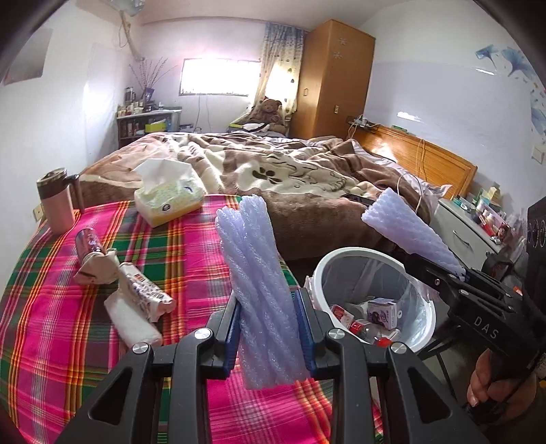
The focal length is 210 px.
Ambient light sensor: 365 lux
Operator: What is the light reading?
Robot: 365 lux
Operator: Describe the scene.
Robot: A bedroom is seen from behind a table covered with a bright plaid cloth, with a bed, a tall wooden wardrobe and a window beyond it. Black gripper arms reach in from the bottom and right, with pale foam-like sleeves on their ends. Some containers and a tissue pack sit on the table, and a round white bin stands beside it.
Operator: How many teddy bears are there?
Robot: There is one teddy bear.
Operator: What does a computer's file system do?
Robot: It organizes how files are stored and found on a drive.
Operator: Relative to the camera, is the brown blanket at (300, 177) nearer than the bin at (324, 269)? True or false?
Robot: False
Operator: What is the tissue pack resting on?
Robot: The plaid tablecloth
